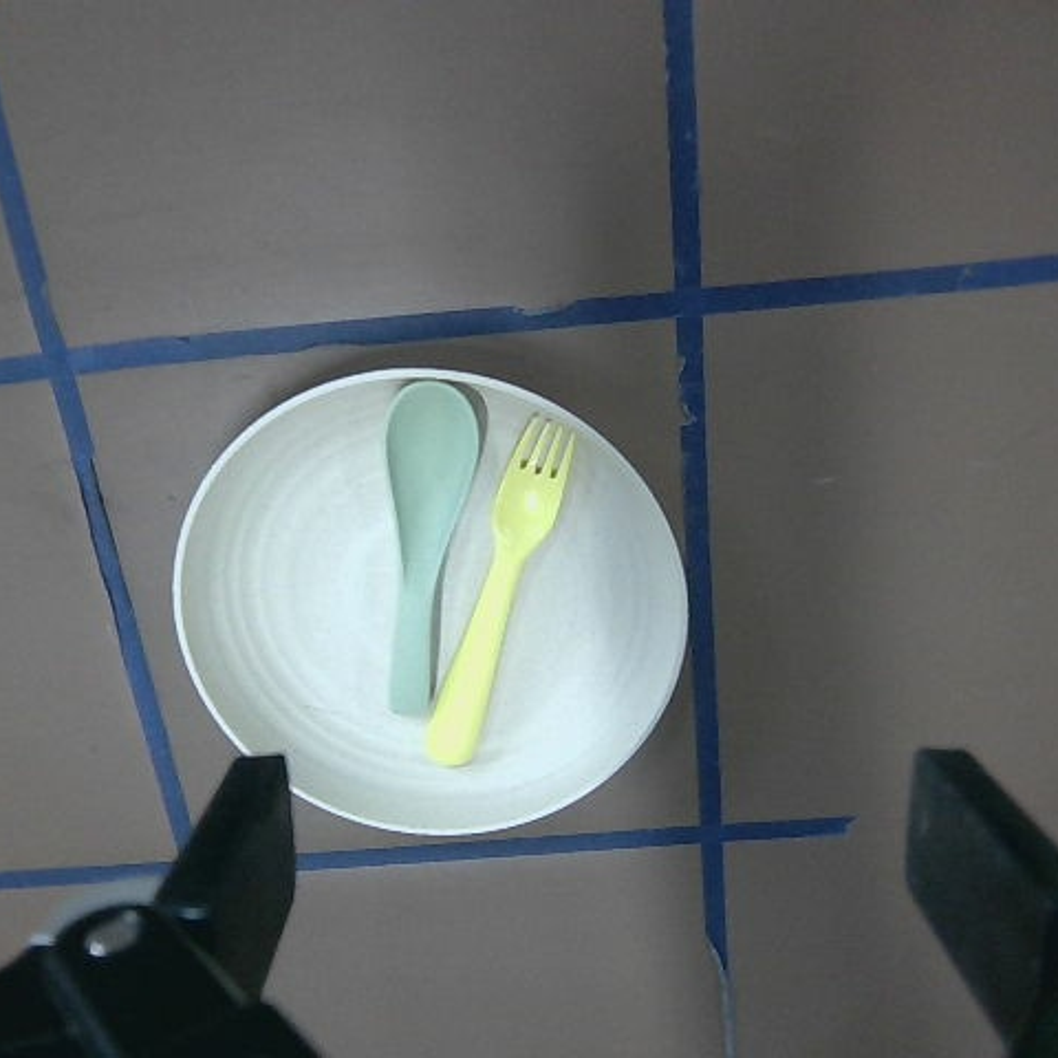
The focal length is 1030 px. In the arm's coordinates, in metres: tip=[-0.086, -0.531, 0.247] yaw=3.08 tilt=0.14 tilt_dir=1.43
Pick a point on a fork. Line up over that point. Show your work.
Fork: at (534, 479)
Spot straight below the gripper: (576, 423)
Offset right in the picture ≈ -0.015 m
Offset up in the picture ≈ -0.025 m
Picture right, in the arm's axes = (cos(yaw), sin(yaw)) = (cos(3.08), sin(3.08)) = (-0.998, 0.062)
Picture up, in the arm's axes = (-sin(yaw), cos(yaw)) = (-0.062, -0.998)
Move = offset right · picture right + offset up · picture up = -0.015 · (-0.998, 0.062) + (-0.025) · (-0.062, -0.998) = (0.017, 0.024) m
Target = tip + move = (-0.086, -0.531) + (0.017, 0.024) = (-0.069, -0.507) m
Length of the move = √(0.017² + 0.024²) = 0.029 m
Lined up before the move (within 0.02 m)? 0.029 ≥ 0.02, so no
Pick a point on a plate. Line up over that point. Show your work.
Plate: at (289, 545)
Spot straight below the gripper: (576, 423)
Offset right in the picture ≈ -0.113 m
Offset up in the picture ≈ -0.054 m
Picture right, in the arm's axes = (cos(yaw), sin(yaw)) = (cos(3.08), sin(3.08)) = (-0.998, 0.062)
Picture up, in the arm's axes = (-sin(yaw), cos(yaw)) = (-0.062, -0.998)
Move = offset right · picture right + offset up · picture up = -0.113 · (-0.998, 0.062) + (-0.054) · (-0.062, -0.998) = (0.116, 0.047) m
Target = tip + move = (-0.086, -0.531) + (0.116, 0.047) = (0.030, -0.484) m
Length of the move = √(0.116² + 0.047²) = 0.125 m
Lined up before the move (within 0.02 m)? 0.125 ≥ 0.02, so no
